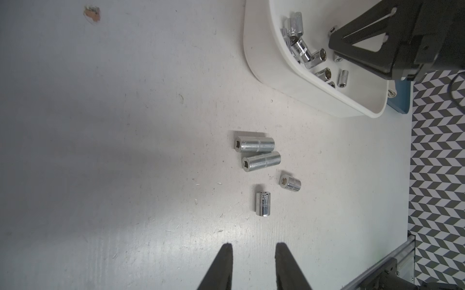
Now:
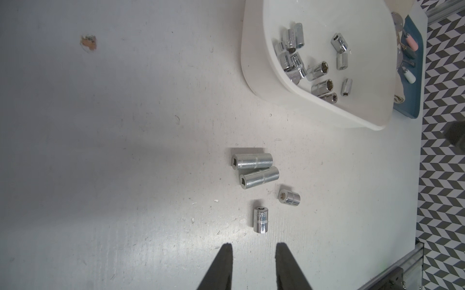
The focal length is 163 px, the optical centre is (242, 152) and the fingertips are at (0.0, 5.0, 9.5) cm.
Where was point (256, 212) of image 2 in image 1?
[258, 195]
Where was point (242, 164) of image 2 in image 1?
[245, 146]
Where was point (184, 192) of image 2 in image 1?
[188, 173]
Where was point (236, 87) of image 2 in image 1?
[238, 70]
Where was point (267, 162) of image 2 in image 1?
[269, 146]
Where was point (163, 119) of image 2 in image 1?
[167, 97]
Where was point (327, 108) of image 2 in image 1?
[328, 91]
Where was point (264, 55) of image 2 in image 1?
[270, 36]
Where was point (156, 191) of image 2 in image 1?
[159, 169]
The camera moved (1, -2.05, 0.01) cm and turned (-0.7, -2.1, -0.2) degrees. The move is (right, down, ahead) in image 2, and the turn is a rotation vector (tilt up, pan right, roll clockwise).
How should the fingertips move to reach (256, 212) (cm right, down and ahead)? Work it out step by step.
In image 1: (258, 195)
Lens distortion: small, but non-square pixels can throw off triangulation
Depth by eye ≈ 19.4 cm
Right of the camera ≈ 1.6 cm
Down from the camera ≈ 6.6 cm
From the fingertips = (right, down, depth) − fingertips = (1.6, 6.6, 19.4) − (0.0, 5.0, 9.5) = (1.6, 1.6, 9.9) cm
If I closed now, would that point be between the fingertips? no
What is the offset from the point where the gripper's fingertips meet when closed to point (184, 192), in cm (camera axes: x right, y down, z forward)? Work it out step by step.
In image 1: (188, 173)
Lens distortion: small
Corrected for the turn = (188, 173) rotated by (0.7, 2.1, 0.2) degrees = (195, 171)
Shift in y = 171 − 192 = -21 px
Pixels from centre = 171 − 152 = 19 px
Depth = (focal length × move down − pixels from centre × move ahead) ÷ shift = (163 × (-2.05) − 19 × 0.01) ÷ (-21) = (-334.15 − 0.19) ÷ (-21) = -334.34 ÷ (-21) = 15.9 cm
Right of the camera ≈ -5.7 cm
Down from the camera ≈ 3.7 cm
From the fingertips = (right, down, depth) − fingertips = (-5.7, 3.7, 15.9) − (0.0, 5.0, 9.5) = (-5.7, -1.3, 6.4) cm
If I closed now, would that point be between the fingertips? no
